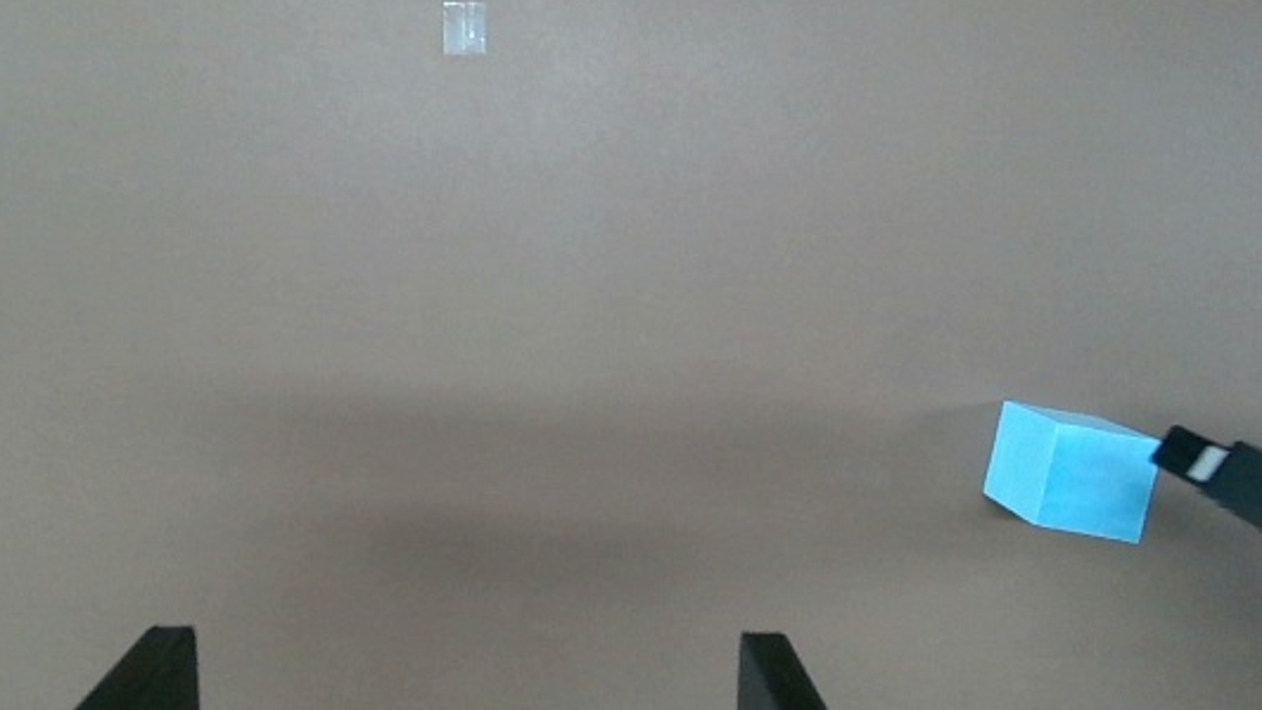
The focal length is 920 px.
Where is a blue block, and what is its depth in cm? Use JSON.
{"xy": [1068, 471], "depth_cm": 50.9}
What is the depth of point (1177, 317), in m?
0.556
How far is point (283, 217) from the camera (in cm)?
54.5
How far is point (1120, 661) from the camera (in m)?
0.588
